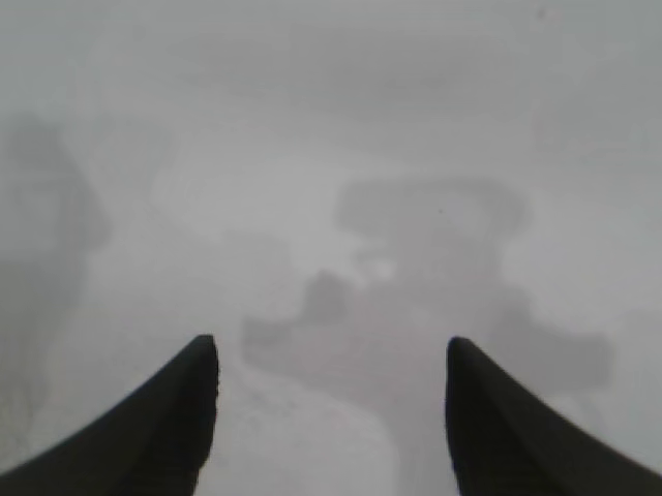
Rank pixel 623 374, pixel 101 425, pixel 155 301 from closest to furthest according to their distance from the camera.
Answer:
pixel 101 425
pixel 623 374
pixel 155 301

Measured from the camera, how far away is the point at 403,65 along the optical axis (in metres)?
0.287

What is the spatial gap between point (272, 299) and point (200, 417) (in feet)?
0.591

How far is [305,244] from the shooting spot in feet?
0.940

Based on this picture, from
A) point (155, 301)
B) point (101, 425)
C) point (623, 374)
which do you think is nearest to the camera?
point (101, 425)

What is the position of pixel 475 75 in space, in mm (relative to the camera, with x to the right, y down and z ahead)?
(74, -85, 279)

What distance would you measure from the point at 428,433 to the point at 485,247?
97mm

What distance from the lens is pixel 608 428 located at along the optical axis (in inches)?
9.78

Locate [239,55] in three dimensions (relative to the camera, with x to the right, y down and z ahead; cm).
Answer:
(-5.5, -10.5, 30.6)

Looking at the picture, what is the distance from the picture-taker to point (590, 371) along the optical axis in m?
0.253

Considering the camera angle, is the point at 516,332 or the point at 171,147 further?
the point at 171,147

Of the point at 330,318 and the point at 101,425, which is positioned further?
the point at 330,318

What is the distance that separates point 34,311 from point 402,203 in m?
0.223

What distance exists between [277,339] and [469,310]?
0.101m

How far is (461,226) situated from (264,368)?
0.420 ft

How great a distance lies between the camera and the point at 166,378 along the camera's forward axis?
98 millimetres

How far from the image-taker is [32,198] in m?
0.322

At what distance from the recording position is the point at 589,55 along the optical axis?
269 mm

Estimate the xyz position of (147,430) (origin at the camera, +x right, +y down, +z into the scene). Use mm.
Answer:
(-28, 30, 81)

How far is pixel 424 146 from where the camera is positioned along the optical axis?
28.0 cm

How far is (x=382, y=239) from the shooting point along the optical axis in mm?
279

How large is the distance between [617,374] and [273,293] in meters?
0.172

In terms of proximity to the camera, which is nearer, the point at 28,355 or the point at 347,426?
the point at 347,426
